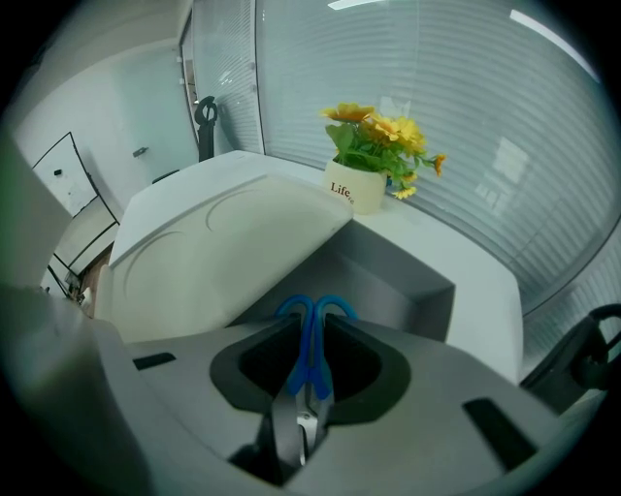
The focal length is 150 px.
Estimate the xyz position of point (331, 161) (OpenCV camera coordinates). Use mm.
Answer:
(35, -159, 248)

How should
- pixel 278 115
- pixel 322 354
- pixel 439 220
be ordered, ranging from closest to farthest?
pixel 322 354
pixel 439 220
pixel 278 115

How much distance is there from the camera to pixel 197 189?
353 millimetres

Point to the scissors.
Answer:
[309,360]

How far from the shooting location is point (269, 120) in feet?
1.497

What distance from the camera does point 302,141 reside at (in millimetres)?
436

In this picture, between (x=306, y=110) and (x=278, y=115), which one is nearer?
(x=306, y=110)

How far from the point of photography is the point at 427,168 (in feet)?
0.838

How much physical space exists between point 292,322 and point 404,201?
1.282 feet

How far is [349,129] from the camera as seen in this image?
18.2cm

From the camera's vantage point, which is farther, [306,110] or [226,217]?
[306,110]

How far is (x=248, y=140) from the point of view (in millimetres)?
609

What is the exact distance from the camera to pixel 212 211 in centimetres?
13.9

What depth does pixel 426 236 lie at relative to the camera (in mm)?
242

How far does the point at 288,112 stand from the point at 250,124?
0.264 m

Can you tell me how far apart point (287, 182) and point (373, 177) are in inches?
5.84

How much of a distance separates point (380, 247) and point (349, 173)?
15.2 centimetres

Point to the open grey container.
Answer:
[394,282]

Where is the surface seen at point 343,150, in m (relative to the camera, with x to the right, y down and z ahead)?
(0.051, -0.157, 0.212)
